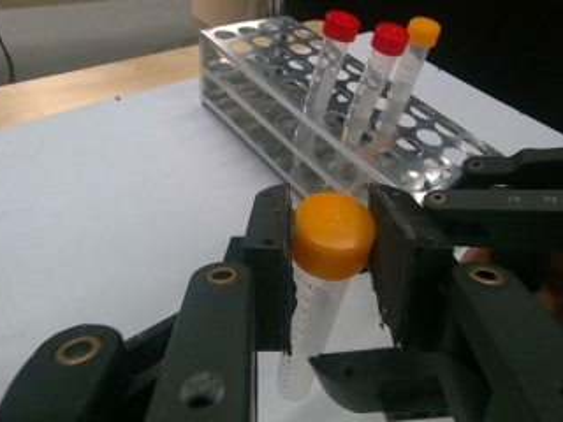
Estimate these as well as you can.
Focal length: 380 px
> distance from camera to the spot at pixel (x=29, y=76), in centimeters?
Roughly 154 centimeters
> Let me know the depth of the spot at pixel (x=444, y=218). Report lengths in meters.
Roughly 0.13 meters
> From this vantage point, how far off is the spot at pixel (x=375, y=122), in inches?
Roughly 11 inches
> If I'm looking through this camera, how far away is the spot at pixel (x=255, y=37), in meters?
Roughly 0.33 meters
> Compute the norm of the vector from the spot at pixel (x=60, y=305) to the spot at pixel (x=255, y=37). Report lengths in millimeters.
Roughly 258 millimeters
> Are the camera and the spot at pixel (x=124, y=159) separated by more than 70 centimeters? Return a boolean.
False
